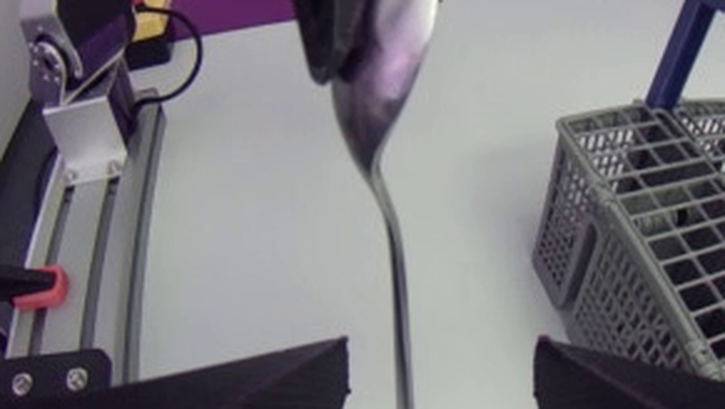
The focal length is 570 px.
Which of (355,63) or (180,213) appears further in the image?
(180,213)

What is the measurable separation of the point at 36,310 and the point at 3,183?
1781mm

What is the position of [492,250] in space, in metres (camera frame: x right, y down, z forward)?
(0.090, 0.033, 0.390)

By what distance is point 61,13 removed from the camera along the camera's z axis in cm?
31.9

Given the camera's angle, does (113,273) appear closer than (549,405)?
No

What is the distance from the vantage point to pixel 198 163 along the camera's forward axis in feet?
1.561

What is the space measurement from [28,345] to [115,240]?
0.096 meters

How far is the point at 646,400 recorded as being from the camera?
0.205 ft

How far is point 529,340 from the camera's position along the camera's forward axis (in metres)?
0.336

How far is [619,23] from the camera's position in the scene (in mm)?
627

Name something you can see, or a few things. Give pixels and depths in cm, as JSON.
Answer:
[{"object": "spoon", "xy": [382, 93], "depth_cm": 9.1}]

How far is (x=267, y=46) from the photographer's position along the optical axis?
0.612 metres

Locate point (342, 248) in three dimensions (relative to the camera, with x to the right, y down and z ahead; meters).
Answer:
(-0.014, 0.031, 0.401)

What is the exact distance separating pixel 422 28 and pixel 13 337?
1.140 ft

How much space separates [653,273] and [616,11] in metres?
0.555

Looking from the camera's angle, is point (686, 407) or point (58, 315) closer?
point (686, 407)

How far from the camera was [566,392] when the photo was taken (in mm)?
96

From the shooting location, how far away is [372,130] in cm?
9.4
